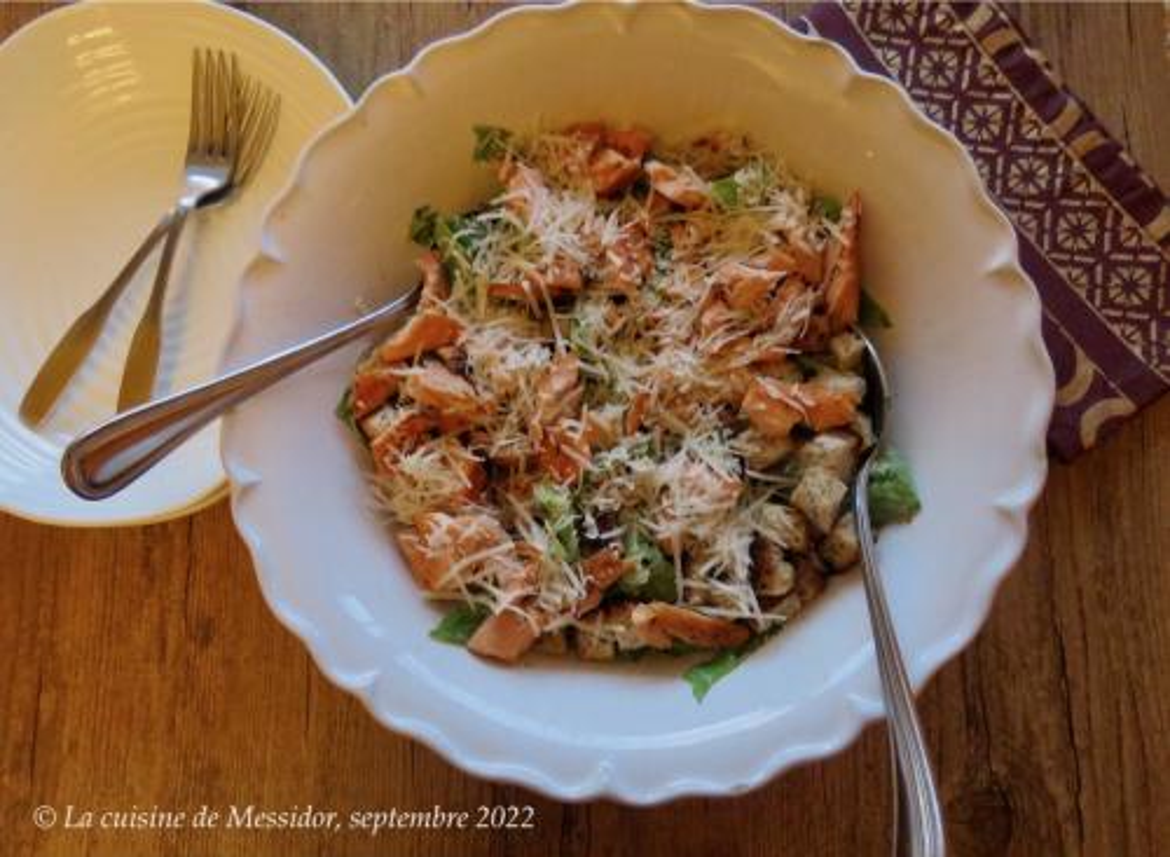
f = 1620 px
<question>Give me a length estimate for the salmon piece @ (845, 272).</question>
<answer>around 55 mm</answer>
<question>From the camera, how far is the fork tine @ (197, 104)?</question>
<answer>753 mm or so.</answer>
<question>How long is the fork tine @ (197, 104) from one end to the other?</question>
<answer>It's about 48 mm long.</answer>
